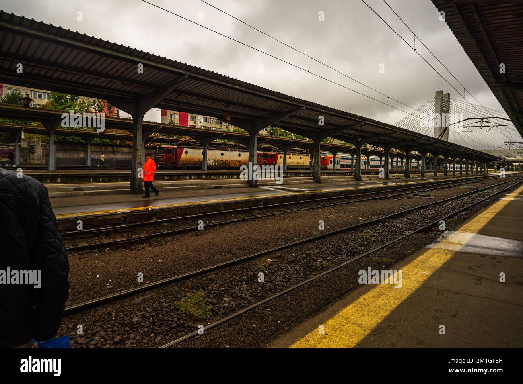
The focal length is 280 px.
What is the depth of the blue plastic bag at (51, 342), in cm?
155.0
